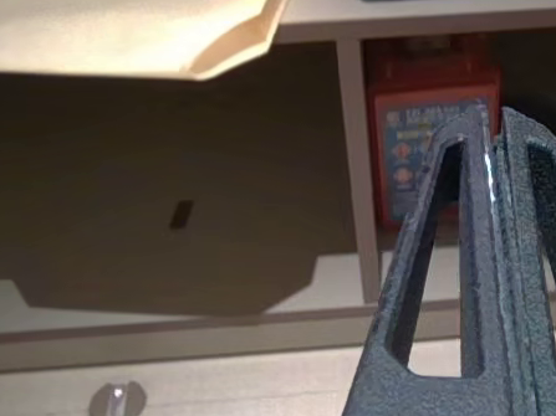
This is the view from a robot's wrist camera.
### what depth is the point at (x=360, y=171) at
73.1 centimeters

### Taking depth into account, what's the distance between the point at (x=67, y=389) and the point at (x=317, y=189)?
35.5 centimeters

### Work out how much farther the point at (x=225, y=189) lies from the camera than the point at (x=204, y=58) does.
42.8 centimeters

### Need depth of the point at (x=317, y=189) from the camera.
99.7 centimeters

